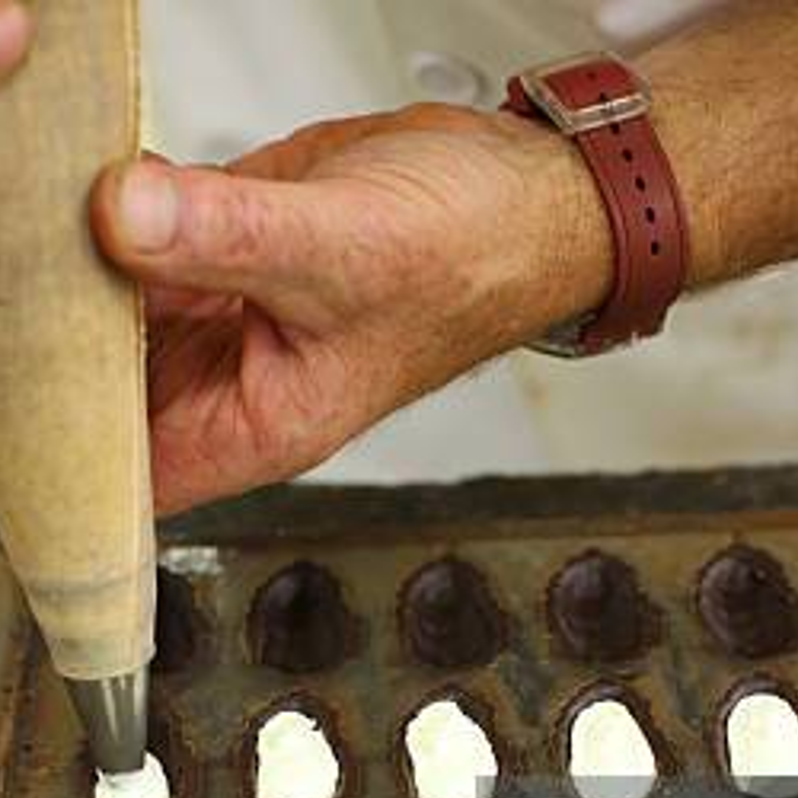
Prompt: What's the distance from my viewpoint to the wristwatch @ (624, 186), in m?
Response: 0.706 metres

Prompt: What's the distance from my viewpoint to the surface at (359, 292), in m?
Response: 0.661 metres

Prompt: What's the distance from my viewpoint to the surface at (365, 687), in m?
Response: 0.728 metres

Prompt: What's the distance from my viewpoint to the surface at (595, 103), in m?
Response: 0.713 metres

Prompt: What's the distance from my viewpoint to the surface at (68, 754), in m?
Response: 0.716 metres

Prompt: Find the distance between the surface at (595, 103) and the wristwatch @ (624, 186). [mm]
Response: 22 millimetres

